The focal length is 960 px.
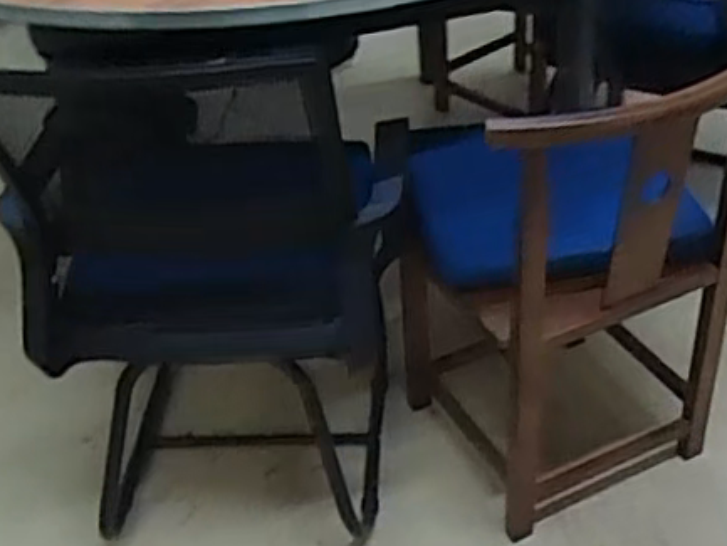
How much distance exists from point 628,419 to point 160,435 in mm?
798

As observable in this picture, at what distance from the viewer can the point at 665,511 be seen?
4.950 feet

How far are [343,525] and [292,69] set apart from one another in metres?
0.707

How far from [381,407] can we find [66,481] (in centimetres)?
54.4

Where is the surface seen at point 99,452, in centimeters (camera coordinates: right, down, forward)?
(-44.6, 30.4, 163.9)

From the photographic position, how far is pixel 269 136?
1.544m

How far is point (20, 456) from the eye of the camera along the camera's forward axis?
1680mm

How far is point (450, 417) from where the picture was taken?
168.5 centimetres

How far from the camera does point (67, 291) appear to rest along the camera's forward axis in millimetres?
1263

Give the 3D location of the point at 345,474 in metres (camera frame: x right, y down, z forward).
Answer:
(-0.030, 0.330, 1.584)

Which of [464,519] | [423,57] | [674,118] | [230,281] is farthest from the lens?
[423,57]

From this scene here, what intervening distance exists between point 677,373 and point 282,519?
2.235 feet

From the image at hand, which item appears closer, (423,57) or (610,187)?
(610,187)

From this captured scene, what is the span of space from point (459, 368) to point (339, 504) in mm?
324

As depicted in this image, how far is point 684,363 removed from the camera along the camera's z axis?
154.8 cm

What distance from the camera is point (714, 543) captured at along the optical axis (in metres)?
1.466

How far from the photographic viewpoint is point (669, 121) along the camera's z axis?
1.129m

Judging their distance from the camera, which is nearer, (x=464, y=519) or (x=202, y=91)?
(x=202, y=91)

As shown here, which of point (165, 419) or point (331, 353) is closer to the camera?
point (331, 353)

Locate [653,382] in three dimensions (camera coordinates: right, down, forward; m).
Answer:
(0.482, 0.181, 1.594)

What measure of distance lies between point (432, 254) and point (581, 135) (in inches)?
17.23

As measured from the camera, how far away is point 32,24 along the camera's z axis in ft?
4.373

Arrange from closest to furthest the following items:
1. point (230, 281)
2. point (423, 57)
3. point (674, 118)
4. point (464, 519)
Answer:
1. point (674, 118)
2. point (230, 281)
3. point (464, 519)
4. point (423, 57)
